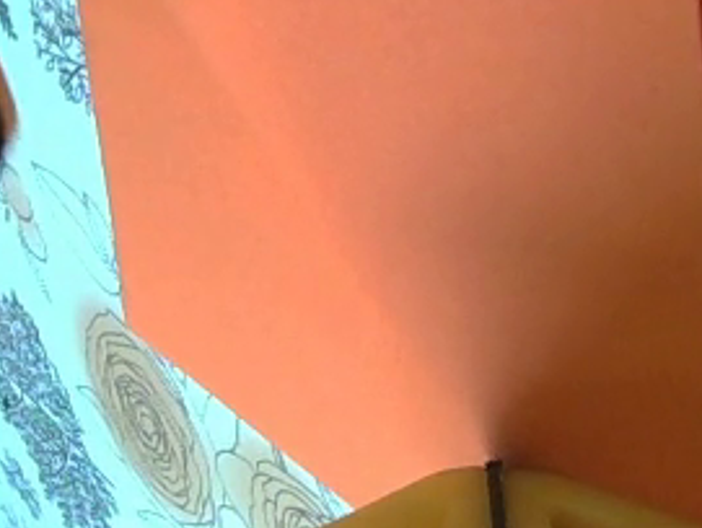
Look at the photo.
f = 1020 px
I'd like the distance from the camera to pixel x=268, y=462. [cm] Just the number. 13.8
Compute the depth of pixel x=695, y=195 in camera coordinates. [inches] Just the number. 2.5
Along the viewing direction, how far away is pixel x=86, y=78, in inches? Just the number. 5.3
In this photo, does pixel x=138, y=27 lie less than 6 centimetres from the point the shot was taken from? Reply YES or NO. NO.
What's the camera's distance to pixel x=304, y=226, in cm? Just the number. 10.2
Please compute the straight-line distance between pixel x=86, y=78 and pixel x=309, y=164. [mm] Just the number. 52
